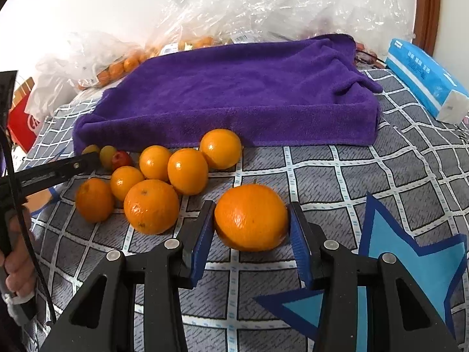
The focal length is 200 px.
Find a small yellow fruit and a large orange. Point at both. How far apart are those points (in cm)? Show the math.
Small yellow fruit: at (107, 151), depth ≈ 17.0 cm
Large orange: at (252, 220), depth ≈ 9.2 cm
Offset in the image plane ≈ 15.4 cm
Depth offset = 17.0 − 9.2 = 7.8 cm
Distance = √(offset in the image plane² + depth offset²) = √(15.4² + 7.8²) = 17.3 cm
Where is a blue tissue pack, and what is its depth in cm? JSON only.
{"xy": [411, 71], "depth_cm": 21.1}
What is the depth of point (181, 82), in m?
0.284
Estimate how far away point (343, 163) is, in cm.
15.8
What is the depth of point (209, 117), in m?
0.164
